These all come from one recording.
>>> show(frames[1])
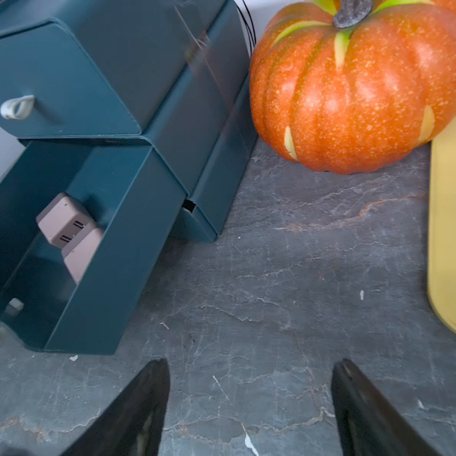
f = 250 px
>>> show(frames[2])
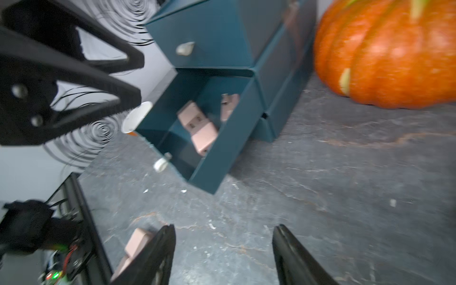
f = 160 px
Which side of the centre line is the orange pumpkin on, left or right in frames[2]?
right
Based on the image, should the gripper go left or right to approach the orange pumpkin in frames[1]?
right
